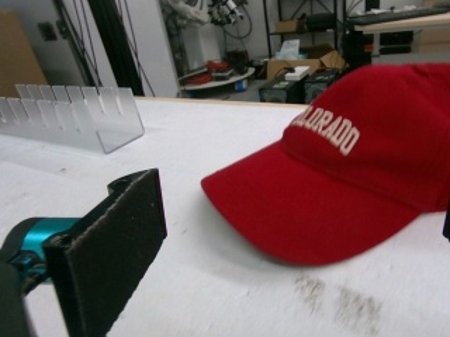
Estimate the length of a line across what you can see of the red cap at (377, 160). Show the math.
Physical size ~ 12.4 cm
Edges: (346, 76), (402, 226)
Apparent size = sqrt((402 - 346)**2 + (226 - 76)**2) = 160 px
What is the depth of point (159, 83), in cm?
252.6
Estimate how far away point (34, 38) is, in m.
2.00
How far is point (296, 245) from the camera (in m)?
0.19
